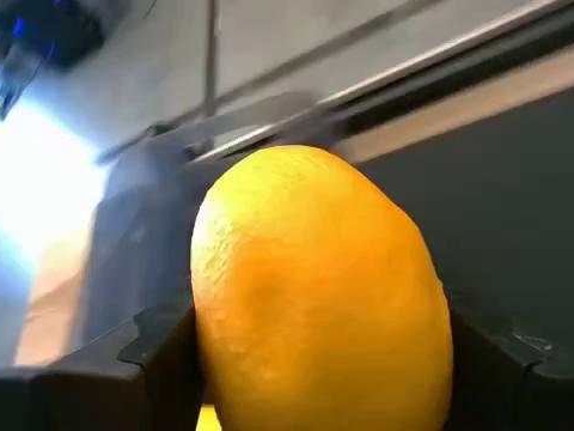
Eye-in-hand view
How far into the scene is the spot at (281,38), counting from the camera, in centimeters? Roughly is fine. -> 163cm
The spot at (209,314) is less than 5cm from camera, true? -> No
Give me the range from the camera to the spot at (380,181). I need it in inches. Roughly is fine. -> 9in
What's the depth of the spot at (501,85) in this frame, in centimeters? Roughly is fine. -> 22cm
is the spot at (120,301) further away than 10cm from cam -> Yes
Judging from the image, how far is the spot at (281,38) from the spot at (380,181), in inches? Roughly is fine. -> 62in
